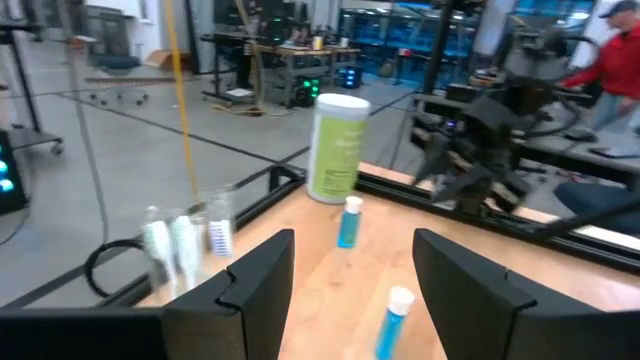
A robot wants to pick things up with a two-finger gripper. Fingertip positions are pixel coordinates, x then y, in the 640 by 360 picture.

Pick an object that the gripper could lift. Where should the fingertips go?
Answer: [[337, 213], [366, 219]]

